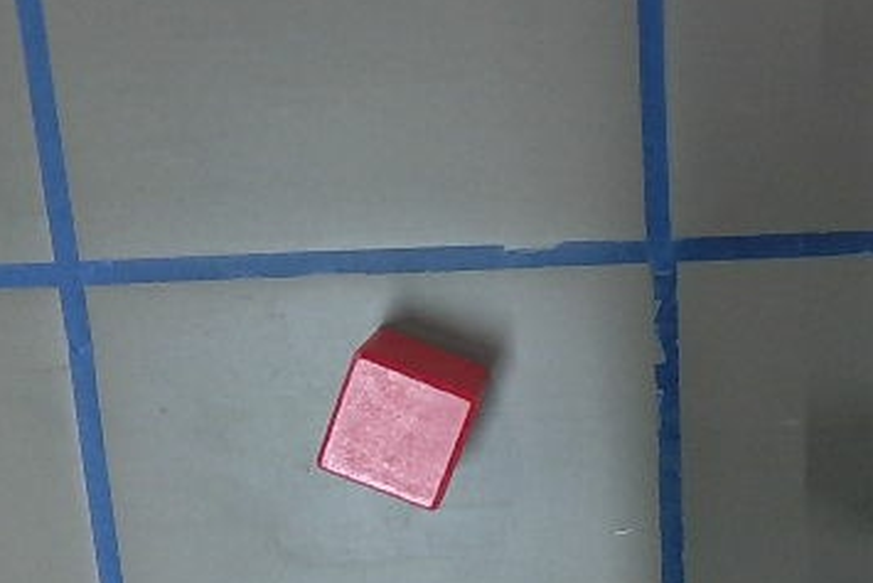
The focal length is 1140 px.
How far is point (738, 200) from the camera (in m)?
0.453
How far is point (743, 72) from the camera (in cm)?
44.2
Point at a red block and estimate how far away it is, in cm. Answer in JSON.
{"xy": [406, 404], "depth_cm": 42.1}
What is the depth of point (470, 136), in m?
0.448
